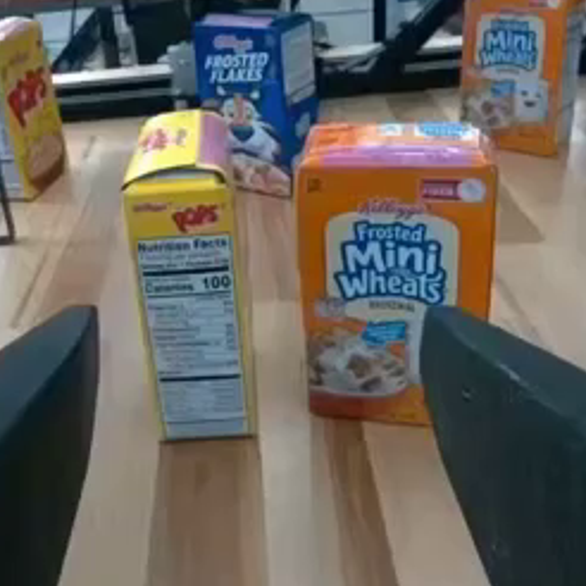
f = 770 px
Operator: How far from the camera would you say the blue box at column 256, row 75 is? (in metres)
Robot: That's 0.521 m.
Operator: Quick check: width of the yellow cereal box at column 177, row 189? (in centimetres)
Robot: Maybe 4.0 cm.
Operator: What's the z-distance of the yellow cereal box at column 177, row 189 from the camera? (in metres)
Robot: It's roughly 0.285 m from the lens.
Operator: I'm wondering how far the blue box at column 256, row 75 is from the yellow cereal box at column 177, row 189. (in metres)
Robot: 0.254 m
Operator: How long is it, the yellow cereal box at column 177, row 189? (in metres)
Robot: That's around 0.139 m.
